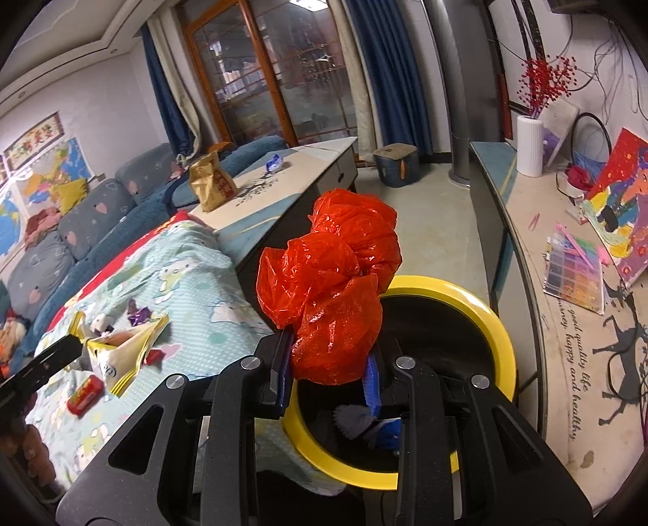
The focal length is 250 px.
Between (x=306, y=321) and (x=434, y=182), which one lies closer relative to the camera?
(x=306, y=321)

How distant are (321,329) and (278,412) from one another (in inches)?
1.24

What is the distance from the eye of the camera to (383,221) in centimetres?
12.3

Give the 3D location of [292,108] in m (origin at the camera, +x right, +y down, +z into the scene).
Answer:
(-0.313, -1.484, 2.149)

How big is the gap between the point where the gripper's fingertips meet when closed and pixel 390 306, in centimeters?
23.6

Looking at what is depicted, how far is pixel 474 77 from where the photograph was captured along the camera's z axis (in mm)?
975

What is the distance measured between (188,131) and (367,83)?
189.4 centimetres

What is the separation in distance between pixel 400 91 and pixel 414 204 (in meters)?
0.862

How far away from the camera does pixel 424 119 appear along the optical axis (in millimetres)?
1535

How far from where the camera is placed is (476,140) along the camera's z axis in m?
1.231

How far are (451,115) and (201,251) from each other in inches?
62.69

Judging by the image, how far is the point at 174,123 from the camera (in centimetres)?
209.0

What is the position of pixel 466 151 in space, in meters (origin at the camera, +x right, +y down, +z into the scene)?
(0.918, -0.679, 1.309)

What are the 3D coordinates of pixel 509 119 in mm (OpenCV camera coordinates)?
(1195, -891, 1085)

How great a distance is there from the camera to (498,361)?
20.1 centimetres

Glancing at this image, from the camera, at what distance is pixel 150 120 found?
7.947 ft

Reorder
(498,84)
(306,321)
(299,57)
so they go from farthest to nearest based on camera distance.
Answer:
(299,57), (498,84), (306,321)

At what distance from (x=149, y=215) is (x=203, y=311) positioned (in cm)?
211.7

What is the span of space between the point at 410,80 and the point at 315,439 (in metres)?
1.960

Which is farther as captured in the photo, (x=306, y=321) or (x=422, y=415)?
(x=306, y=321)

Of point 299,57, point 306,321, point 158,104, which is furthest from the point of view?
point 158,104

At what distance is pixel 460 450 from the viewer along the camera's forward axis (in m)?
0.048

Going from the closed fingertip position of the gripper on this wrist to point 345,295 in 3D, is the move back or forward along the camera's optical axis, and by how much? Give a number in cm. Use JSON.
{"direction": "back", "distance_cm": 4.3}

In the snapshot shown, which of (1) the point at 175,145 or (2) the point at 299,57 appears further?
(1) the point at 175,145

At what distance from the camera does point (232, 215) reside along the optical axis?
93.1 centimetres

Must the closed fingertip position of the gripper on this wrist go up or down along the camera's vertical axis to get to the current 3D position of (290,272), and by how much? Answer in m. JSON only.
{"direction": "up", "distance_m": 0.030}

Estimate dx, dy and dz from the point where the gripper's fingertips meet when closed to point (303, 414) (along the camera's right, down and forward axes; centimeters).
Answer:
(-2.3, 13.9, 11.1)
